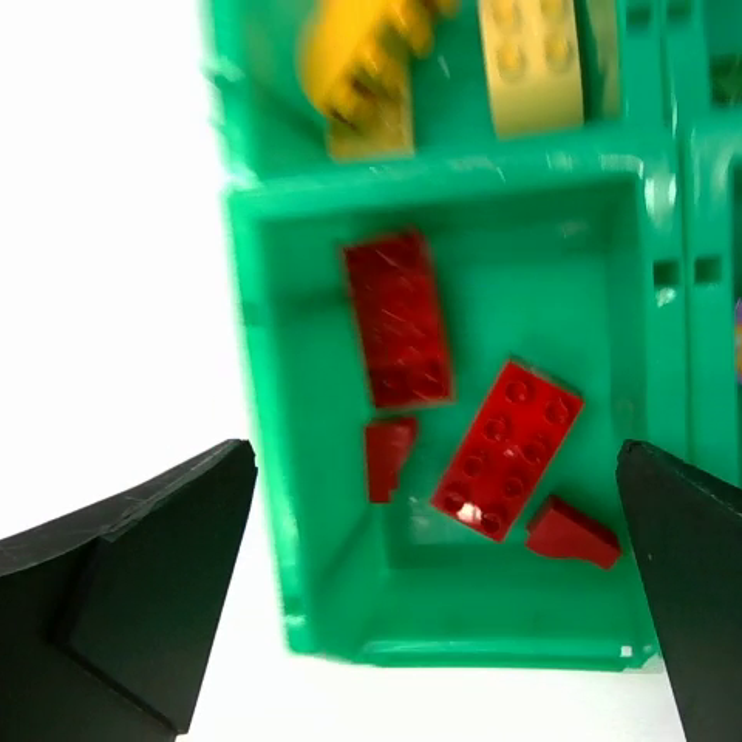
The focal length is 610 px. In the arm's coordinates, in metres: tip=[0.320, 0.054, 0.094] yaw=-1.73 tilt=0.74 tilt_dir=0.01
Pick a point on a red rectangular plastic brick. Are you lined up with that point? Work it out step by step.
Red rectangular plastic brick: pixel (524, 418)
Where the gripper would land, going straight down: (473, 392)
Offset right in the image ≈ 0.020 m
Offset up in the image ≈ -0.006 m
Image right, in the arm's axes = (cos(yaw), sin(yaw)) = (cos(-1.73), sin(-1.73)) = (-0.159, -0.987)
Image up, in the arm's axes = (-sin(yaw), cos(yaw)) = (0.987, -0.159)
Move = offset right · image right + offset up · image up = 0.020 · (-0.159, -0.987) + (-0.006) · (0.987, -0.159) = (-0.009, -0.019) m
Target = tip + move = (0.320, 0.054) + (-0.009, -0.019) = (0.311, 0.035) m
Length of the move = √((-0.009)² + (-0.019)²) = 0.021 m
Lined up (within 0.02 m)? 0.021 ≥ 0.02, so no
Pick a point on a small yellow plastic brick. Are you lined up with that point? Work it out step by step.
Small yellow plastic brick: pixel (527, 34)
Where the gripper would land, going straight down: (473, 392)
Offset right in the image ≈ 0.021 m
Offset up in the image ≈ 0.125 m
Image right, in the arm's axes = (cos(yaw), sin(yaw)) = (cos(-1.73), sin(-1.73)) = (-0.159, -0.987)
Image up, in the arm's axes = (-sin(yaw), cos(yaw)) = (0.987, -0.159)
Move = offset right · image right + offset up · image up = 0.021 · (-0.159, -0.987) + 0.125 · (0.987, -0.159) = (0.120, -0.041) m
Target = tip + move = (0.320, 0.054) + (0.120, -0.041) = (0.440, 0.013) m
Length of the move = √(0.120² + (-0.041)²) = 0.127 m
Lined up (within 0.02 m)? 0.127 ≥ 0.02, so no
